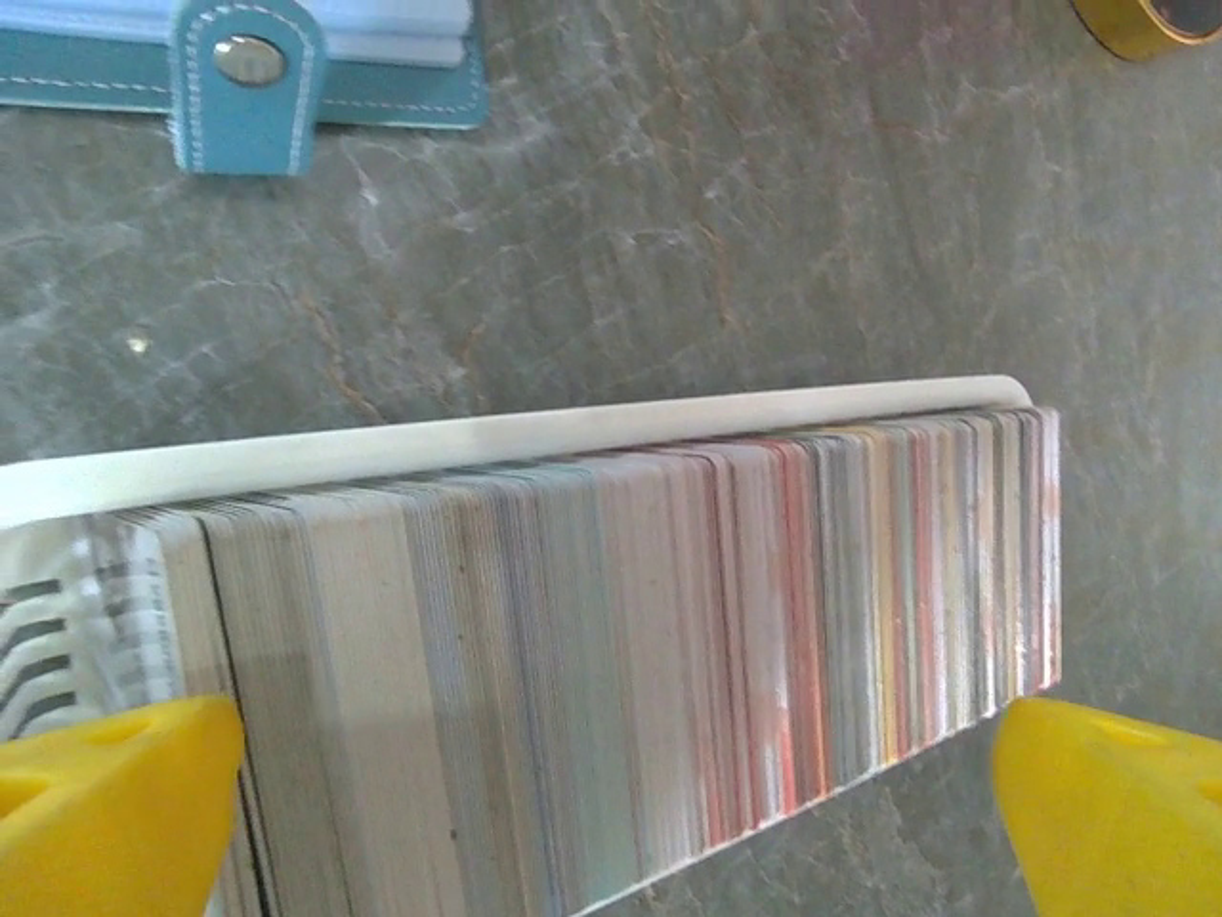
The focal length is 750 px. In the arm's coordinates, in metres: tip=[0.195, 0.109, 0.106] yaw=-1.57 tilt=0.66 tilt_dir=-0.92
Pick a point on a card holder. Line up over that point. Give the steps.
Card holder: at (243, 81)
Where the gripper would land: (500, 645)
Gap right in the picture ≈ -0.035 m
Gap up in the picture ≈ 0.094 m
Picture right, in the arm's axes = (cos(yaw), sin(yaw)) = (cos(-1.57), sin(-1.57)) = (0.001, -1.000)
Picture up, in the arm's axes = (-sin(yaw), cos(yaw)) = (1.000, 0.001)
Move = gap right × picture right + gap up × picture up = -0.035 × (0.001, -1.000) + 0.094 × (1.000, 0.001) = (0.094, 0.035) m
Target = tip + move = (0.195, 0.109) + (0.094, 0.035) = (0.289, 0.144) m
Length of the move = √(0.094² + 0.035²) = 0.100 m
Lined up to begin with (within 0.02 m)? 0.100 ≥ 0.02, so no
